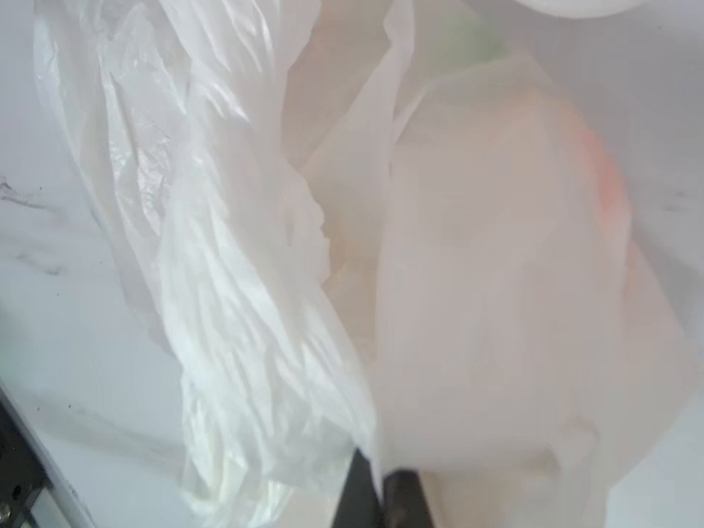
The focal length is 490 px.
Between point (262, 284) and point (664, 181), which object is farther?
point (664, 181)

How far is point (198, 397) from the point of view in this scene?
0.381 ft

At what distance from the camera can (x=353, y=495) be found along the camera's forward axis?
0.272ft

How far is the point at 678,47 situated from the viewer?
217mm

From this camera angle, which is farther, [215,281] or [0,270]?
[0,270]

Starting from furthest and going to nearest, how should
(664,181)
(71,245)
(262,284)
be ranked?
(71,245) → (664,181) → (262,284)

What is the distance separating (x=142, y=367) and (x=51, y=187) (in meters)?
0.159

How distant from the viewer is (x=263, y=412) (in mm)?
104

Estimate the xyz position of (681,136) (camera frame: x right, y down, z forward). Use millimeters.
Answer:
(156, -57, 218)

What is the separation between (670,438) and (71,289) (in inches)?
15.32

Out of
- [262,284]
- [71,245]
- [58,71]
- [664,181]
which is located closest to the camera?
[262,284]

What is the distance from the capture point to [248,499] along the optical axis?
12.4 cm

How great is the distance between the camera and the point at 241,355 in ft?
0.343

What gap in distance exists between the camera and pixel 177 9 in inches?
4.60

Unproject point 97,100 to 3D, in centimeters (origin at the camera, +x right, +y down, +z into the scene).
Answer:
(-7.7, -4.7, 14.8)

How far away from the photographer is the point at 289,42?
0.391 feet

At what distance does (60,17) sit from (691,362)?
0.918ft

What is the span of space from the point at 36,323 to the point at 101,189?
0.300 meters

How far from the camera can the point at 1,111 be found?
0.421 m

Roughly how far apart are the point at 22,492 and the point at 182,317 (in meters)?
0.366

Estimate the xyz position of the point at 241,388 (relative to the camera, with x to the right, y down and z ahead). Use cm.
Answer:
(-2.2, 2.3, 10.5)

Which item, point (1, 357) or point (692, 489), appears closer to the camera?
point (692, 489)

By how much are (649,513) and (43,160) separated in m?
0.455
